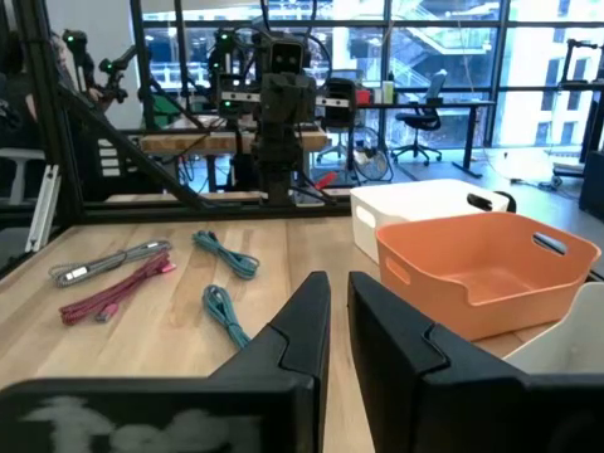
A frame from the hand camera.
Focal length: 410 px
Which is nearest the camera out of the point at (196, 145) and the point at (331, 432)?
point at (331, 432)
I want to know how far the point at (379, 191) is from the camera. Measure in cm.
63.1
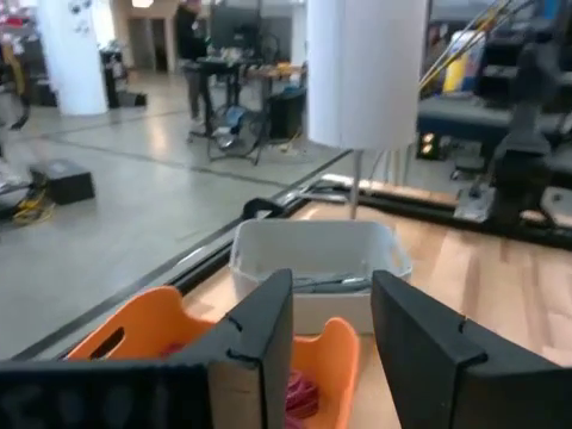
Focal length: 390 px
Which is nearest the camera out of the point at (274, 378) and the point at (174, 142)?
point at (274, 378)
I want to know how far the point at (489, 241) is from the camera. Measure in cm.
64.0
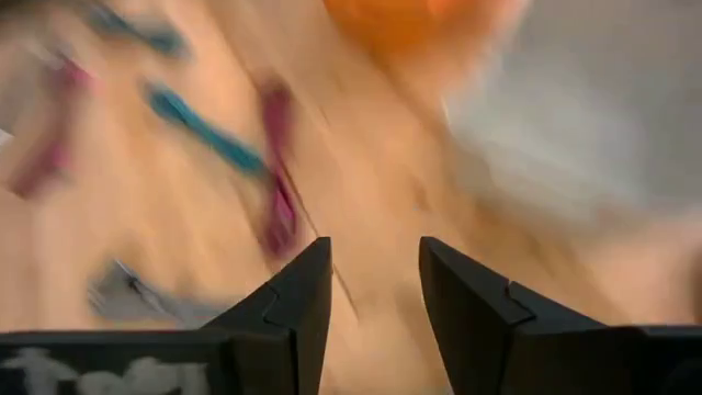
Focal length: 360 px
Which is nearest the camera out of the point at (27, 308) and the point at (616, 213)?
point at (616, 213)
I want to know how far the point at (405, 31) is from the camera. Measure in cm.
30.7
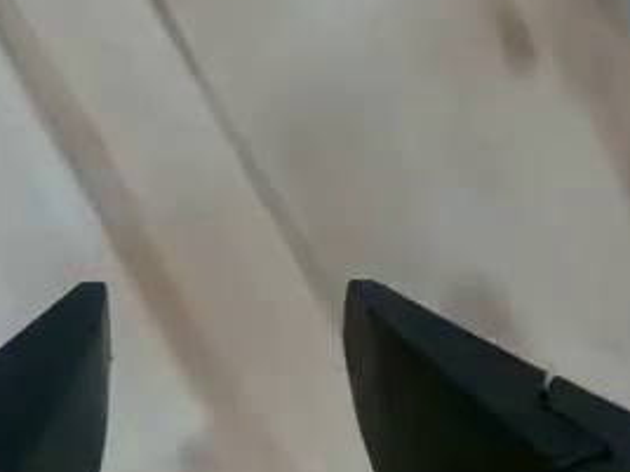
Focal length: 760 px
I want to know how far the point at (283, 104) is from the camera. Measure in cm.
21.3
